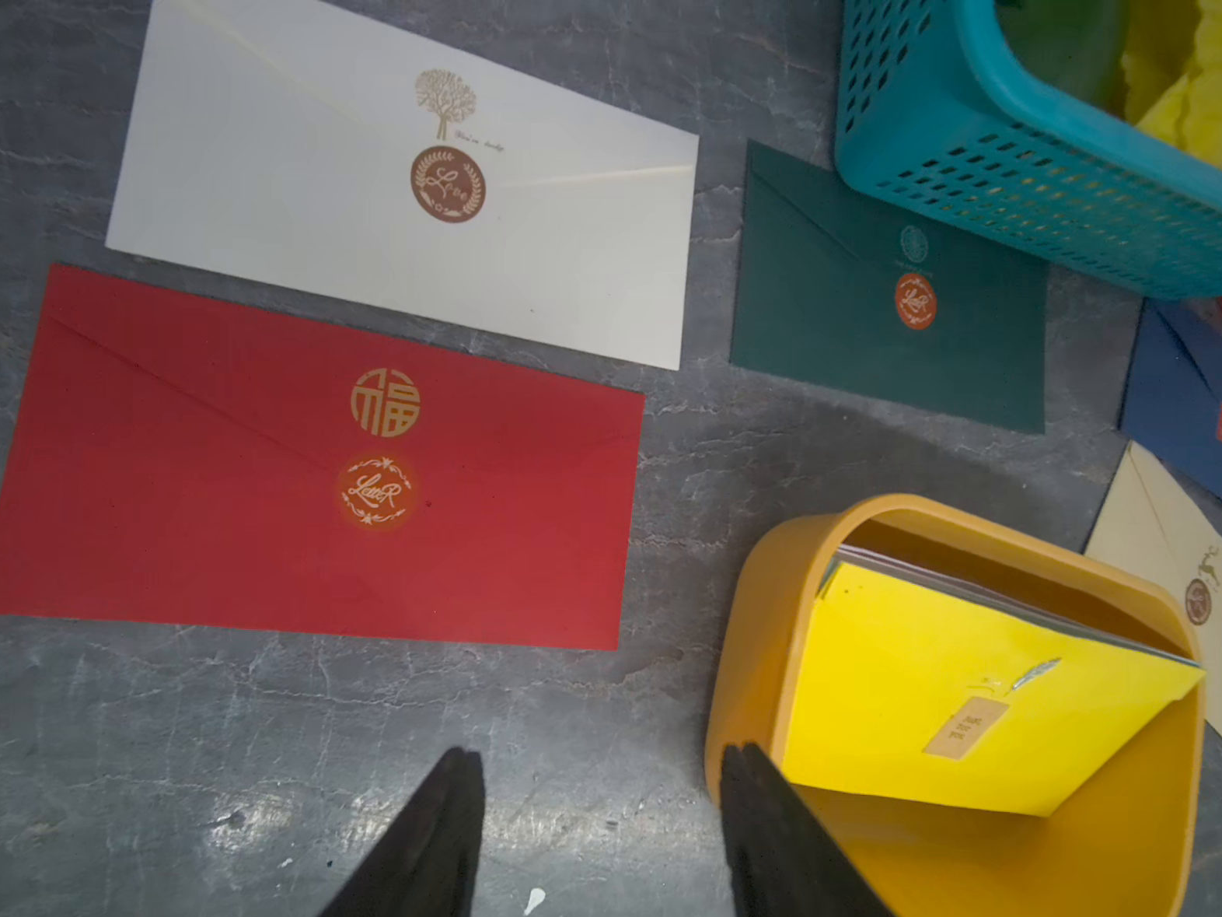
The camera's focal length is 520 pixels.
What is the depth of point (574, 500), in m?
0.230
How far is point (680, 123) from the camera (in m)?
0.252
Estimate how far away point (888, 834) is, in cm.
26.0
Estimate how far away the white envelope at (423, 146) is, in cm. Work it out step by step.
Actual span ≈ 10.8 cm
Opposite edges: (389, 307), (445, 46)
Apparent span = √((445 − 389)² + (307 − 46)²) = 267 px
Depth = focal length × actual span ÷ apparent span = 520 × 10.8 ÷ 267 = 21.0 cm
